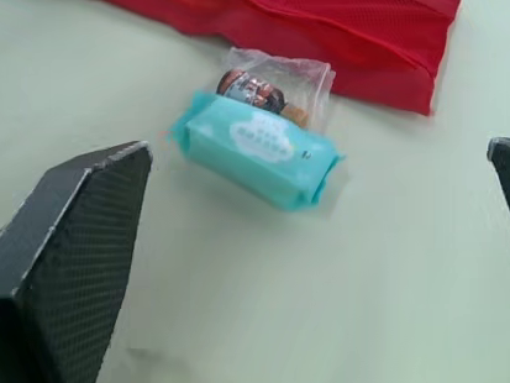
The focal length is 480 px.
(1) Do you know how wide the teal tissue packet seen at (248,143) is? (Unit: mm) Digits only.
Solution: 46
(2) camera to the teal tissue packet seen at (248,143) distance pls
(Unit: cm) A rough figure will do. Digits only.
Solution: 28
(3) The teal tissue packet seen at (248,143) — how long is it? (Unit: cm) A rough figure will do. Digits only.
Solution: 9
